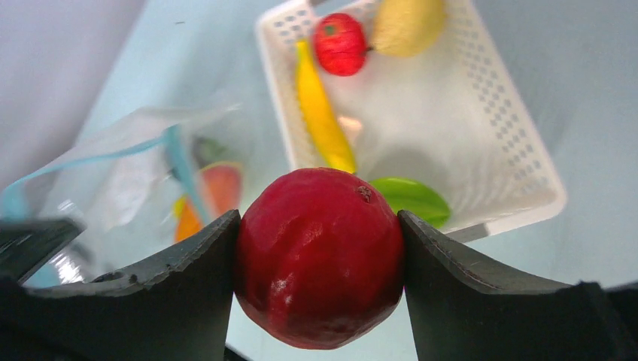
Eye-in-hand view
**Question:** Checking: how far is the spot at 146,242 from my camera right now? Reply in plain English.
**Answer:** The z-distance from the camera to the spot at 146,242 is 44.5 cm.

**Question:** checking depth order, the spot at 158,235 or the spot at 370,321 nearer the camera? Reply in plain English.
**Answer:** Of the spot at 158,235 and the spot at 370,321, the camera is closer to the spot at 370,321.

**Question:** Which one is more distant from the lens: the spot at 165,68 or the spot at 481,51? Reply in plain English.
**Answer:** Comparing the spot at 481,51 and the spot at 165,68, the more distant object is the spot at 165,68.

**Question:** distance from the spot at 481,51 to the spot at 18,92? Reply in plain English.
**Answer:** The spot at 481,51 and the spot at 18,92 are 61.7 cm apart.

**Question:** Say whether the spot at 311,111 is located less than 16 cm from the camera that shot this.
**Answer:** No.

